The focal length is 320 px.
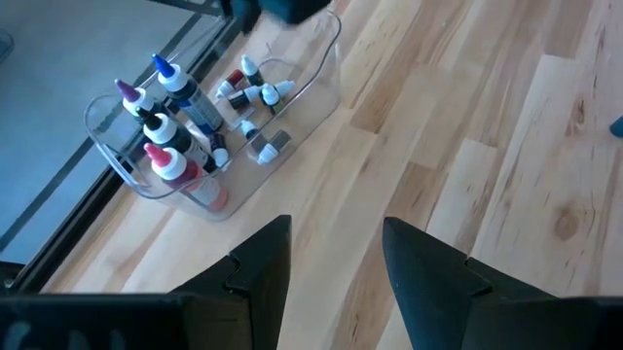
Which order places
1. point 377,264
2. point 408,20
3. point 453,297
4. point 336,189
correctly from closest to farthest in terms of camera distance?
point 453,297 → point 377,264 → point 336,189 → point 408,20

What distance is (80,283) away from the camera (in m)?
0.357

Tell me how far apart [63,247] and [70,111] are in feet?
5.993

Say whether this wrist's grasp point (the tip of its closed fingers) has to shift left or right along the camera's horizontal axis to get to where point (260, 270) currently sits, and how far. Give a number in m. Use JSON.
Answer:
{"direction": "left", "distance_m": 0.021}

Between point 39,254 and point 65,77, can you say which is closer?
point 39,254

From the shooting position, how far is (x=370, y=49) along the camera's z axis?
16.95 inches

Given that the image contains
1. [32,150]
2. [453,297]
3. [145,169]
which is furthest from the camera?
[32,150]

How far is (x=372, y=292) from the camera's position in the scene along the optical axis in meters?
0.296

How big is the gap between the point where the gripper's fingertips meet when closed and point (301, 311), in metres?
0.221

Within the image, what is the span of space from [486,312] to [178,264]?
348 mm

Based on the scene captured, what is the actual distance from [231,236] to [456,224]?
235mm

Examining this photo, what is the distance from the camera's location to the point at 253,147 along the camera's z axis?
39.1 centimetres

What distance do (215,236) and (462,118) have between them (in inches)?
12.21

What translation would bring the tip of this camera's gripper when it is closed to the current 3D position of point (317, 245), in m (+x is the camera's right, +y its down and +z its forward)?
(-0.006, 0.051, 0.216)

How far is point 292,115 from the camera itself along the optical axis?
0.406 meters

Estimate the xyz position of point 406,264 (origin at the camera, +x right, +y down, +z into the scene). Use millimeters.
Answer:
(25, 24, 86)

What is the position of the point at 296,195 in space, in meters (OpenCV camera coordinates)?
(-0.019, 0.020, 0.355)

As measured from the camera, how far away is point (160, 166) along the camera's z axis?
0.281m

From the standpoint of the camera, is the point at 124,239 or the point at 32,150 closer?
the point at 124,239

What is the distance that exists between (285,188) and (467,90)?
244 mm

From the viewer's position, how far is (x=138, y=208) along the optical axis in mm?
387

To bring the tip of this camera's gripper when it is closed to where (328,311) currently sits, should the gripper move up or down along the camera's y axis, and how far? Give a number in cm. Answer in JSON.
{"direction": "down", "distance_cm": 10.7}

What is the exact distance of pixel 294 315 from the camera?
11.81 inches

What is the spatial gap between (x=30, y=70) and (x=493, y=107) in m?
2.707

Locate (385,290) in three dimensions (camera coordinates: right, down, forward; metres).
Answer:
(0.068, 0.106, 0.295)

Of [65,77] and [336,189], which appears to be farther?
[65,77]

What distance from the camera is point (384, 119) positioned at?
1.236 ft
